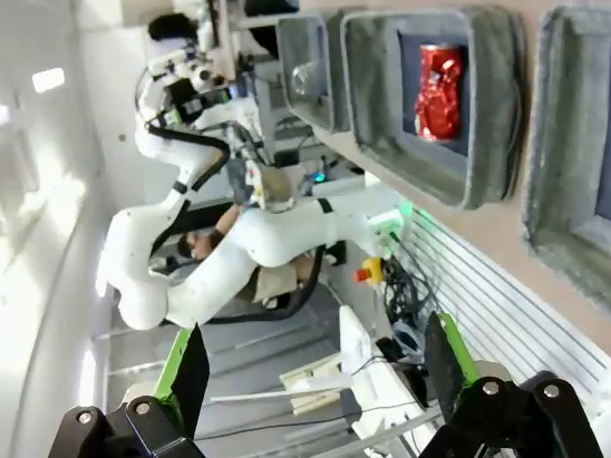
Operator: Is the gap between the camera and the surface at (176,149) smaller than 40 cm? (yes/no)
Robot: no
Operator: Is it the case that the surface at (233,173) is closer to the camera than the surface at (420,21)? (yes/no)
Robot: no
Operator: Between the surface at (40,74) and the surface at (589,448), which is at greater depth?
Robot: It's the surface at (40,74).
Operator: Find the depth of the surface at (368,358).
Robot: It's roughly 114.7 cm from the lens.
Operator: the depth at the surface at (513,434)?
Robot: The surface at (513,434) sits about 8.3 cm away.
